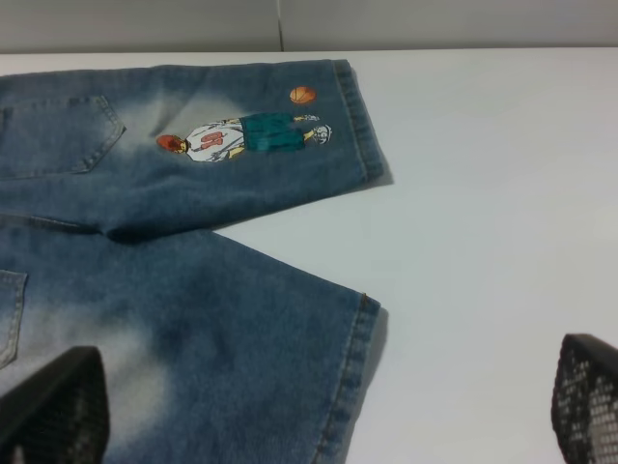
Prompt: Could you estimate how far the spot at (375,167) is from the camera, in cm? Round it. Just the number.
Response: 53

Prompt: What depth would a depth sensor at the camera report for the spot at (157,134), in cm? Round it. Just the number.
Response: 55

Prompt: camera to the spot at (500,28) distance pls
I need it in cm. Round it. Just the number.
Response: 64

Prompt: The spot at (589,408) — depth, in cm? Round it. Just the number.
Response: 12

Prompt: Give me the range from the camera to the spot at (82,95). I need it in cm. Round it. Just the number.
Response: 59

